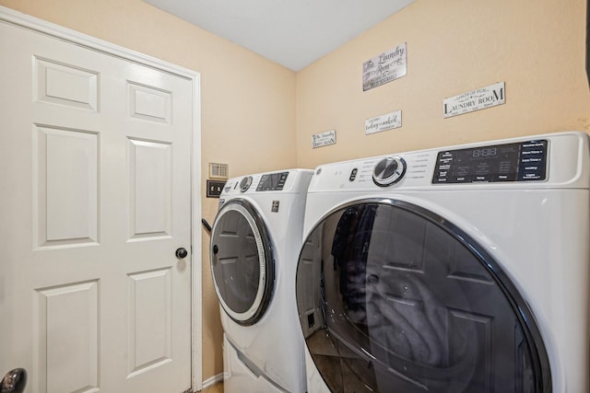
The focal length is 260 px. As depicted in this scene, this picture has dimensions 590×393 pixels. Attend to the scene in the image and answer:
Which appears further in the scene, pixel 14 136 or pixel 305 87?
pixel 305 87

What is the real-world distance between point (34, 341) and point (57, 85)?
1.11 meters

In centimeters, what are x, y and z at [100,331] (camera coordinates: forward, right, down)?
(125, -93, 65)

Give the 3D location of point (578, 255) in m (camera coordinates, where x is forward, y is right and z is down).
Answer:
(0.48, 0.52, 0.11)

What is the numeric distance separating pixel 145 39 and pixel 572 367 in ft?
6.54

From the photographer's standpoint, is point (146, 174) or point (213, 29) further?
point (213, 29)

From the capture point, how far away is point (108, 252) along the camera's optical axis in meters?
1.28

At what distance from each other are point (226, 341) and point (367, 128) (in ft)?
4.90

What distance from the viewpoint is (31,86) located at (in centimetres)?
111

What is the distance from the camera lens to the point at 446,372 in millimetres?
598

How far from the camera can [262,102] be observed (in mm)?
1938

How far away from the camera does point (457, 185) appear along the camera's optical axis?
606mm

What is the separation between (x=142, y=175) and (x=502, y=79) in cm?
178

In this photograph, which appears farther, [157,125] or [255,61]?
[255,61]

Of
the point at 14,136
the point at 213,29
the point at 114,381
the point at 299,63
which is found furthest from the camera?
the point at 299,63

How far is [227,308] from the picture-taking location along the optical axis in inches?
50.9

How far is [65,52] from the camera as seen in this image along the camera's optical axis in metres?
1.18

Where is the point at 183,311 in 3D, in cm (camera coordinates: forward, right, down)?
(152, -65, 67)

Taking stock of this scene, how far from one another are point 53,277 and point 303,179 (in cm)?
117

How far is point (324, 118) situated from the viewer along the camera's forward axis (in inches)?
76.4

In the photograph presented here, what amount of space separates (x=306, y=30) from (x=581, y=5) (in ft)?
4.08

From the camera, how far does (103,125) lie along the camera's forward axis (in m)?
1.27

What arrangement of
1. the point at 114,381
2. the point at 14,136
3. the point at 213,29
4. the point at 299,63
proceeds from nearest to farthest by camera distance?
the point at 14,136 → the point at 114,381 → the point at 213,29 → the point at 299,63
